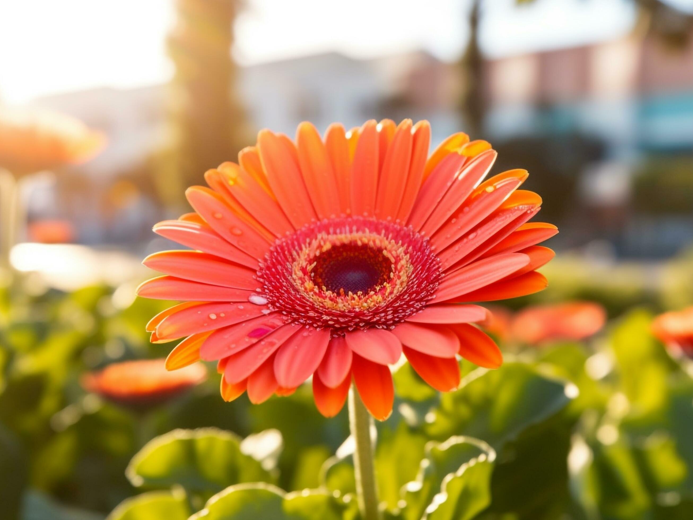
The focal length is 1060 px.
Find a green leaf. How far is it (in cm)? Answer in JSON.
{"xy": [498, 404], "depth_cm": 29.0}
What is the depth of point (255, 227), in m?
0.274
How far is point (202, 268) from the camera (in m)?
0.260
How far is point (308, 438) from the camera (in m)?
0.338
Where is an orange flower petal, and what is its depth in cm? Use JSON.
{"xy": [202, 269], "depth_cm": 25.9}
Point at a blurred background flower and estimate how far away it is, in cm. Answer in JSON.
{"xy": [18, 137], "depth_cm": 52.2}
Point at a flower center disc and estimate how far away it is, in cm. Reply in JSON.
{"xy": [351, 273], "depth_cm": 29.6}
